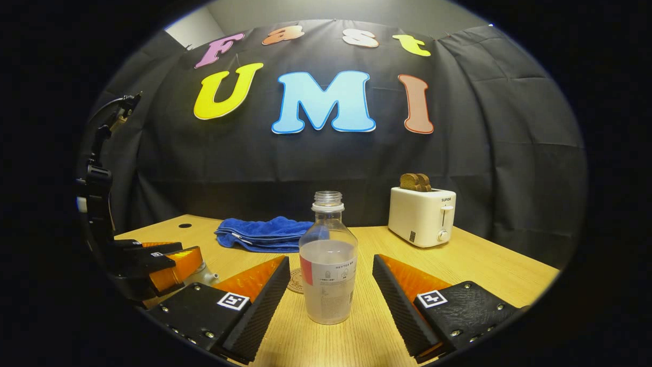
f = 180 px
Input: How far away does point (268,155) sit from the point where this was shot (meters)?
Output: 0.522
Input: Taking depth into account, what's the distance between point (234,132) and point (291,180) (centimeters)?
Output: 29.1
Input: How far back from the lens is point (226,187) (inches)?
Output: 21.4
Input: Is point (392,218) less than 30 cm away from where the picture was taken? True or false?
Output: False
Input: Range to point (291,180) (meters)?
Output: 0.526
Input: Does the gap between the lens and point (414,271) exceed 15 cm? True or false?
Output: False
